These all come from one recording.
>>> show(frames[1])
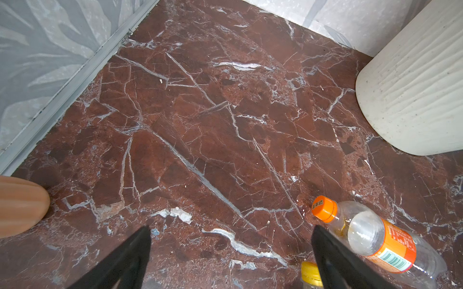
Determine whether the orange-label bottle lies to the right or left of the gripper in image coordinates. right
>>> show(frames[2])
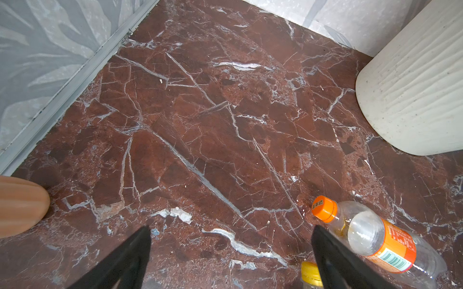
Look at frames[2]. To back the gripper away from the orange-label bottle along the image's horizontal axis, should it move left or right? left
